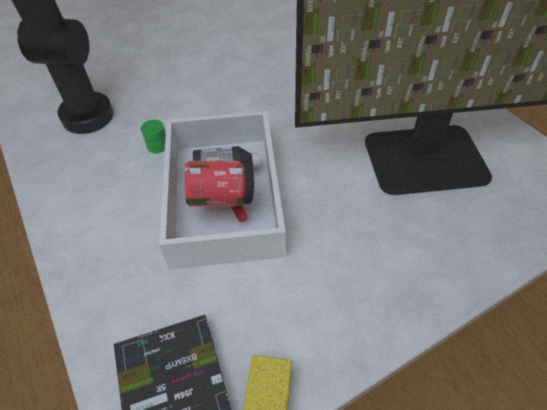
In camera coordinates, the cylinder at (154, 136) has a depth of 90.5 centimeters.
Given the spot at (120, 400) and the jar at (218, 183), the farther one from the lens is the jar at (218, 183).
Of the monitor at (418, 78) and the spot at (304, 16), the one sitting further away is the monitor at (418, 78).
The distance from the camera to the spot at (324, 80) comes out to 72.9 centimeters.
